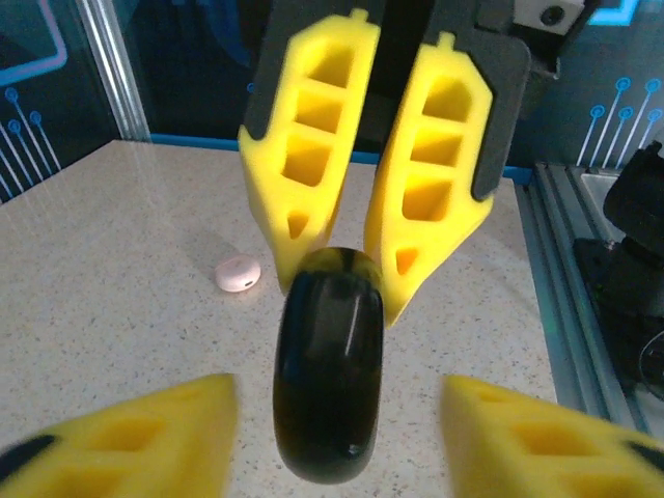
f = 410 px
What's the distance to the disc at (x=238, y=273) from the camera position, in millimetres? 412 millimetres.
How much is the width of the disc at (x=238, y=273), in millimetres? 46 millimetres.
